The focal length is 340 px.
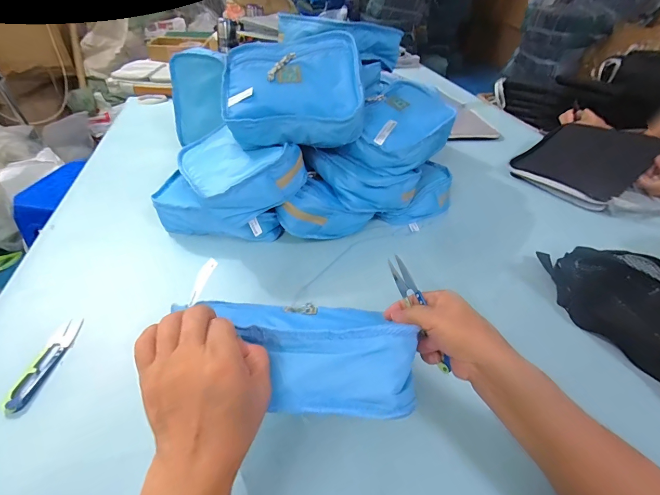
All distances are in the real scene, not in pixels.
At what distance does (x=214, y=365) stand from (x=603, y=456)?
0.975 feet

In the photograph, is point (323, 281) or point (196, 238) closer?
point (323, 281)

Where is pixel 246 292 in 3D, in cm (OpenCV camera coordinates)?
(-12.2, 6.6, 50.1)

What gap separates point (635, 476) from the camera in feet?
0.84

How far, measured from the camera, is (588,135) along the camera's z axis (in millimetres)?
928

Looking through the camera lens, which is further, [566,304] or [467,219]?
[467,219]

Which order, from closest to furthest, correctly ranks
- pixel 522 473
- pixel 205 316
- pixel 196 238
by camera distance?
pixel 205 316 < pixel 522 473 < pixel 196 238

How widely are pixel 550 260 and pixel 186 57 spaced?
804 mm

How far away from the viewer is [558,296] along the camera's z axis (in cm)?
51.7

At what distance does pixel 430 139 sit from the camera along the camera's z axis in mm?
583

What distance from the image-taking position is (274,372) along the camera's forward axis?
266mm

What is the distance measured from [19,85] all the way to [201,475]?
2348 mm

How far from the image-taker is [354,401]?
10.36 inches

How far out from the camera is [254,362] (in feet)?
0.82

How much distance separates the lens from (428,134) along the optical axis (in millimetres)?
570

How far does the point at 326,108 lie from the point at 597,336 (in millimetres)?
497

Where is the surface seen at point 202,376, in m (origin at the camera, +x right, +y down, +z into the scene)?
(-0.077, 0.077, 0.206)

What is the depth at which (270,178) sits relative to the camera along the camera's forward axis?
0.51 m

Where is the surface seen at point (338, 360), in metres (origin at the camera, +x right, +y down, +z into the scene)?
(0.007, 0.089, 0.270)

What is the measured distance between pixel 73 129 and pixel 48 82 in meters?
0.26

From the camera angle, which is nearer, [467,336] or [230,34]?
[467,336]

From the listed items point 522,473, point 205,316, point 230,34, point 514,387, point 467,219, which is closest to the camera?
point 205,316

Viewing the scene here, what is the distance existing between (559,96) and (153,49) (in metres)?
1.48
